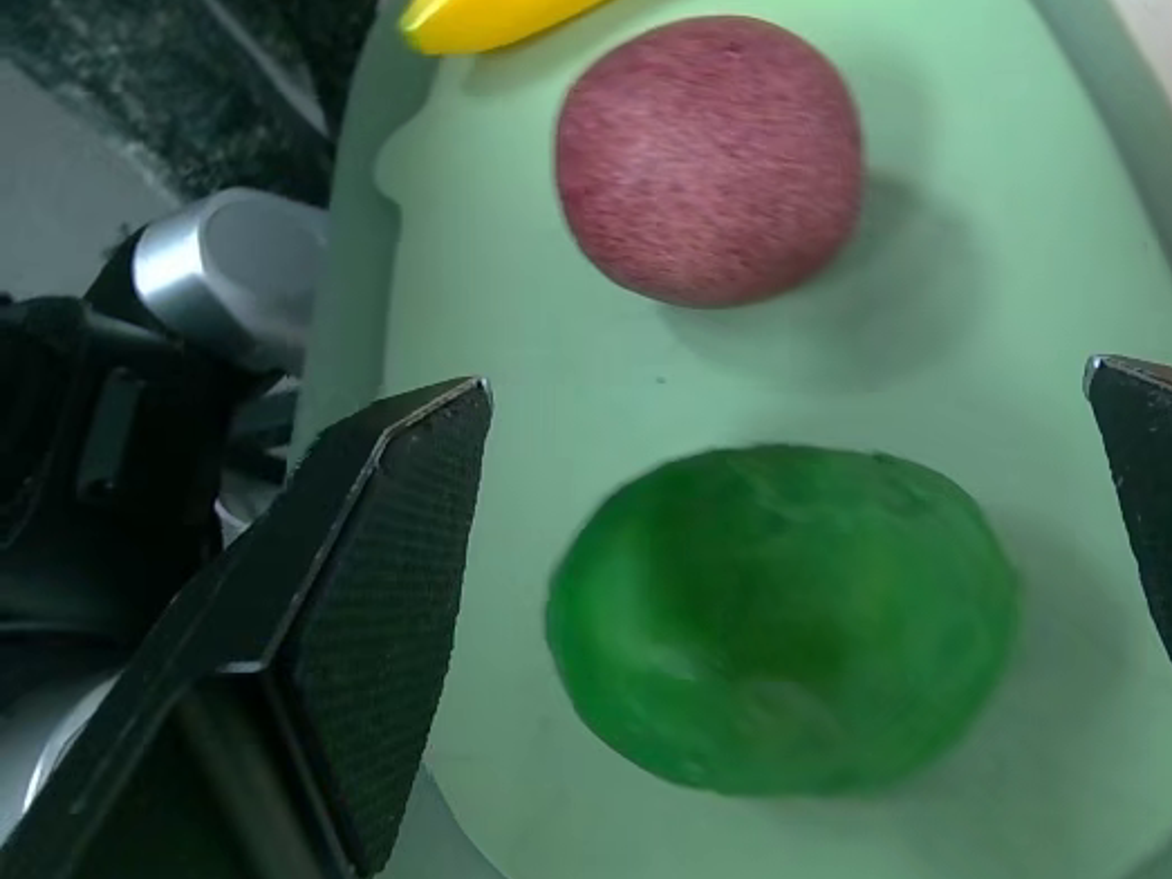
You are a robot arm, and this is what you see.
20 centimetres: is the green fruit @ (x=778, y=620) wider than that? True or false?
false
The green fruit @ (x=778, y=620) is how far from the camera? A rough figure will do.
approximately 12 centimetres
